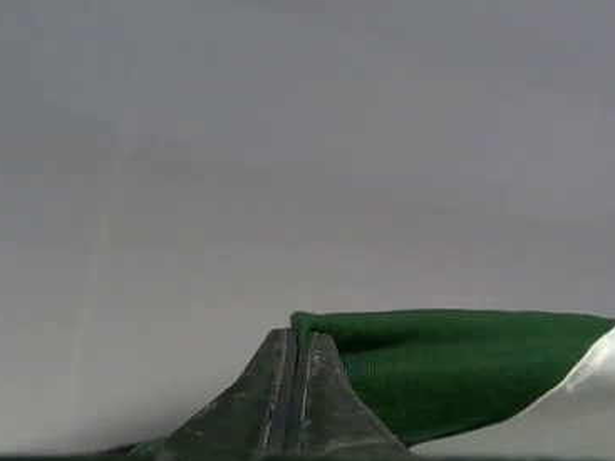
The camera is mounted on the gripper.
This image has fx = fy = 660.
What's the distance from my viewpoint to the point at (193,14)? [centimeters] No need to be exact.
48cm

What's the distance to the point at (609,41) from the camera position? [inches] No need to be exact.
24in

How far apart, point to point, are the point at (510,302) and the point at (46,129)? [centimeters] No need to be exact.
58cm

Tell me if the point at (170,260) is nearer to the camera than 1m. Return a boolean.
True

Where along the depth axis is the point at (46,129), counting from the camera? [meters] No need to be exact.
0.49m

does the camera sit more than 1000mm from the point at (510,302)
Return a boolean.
False

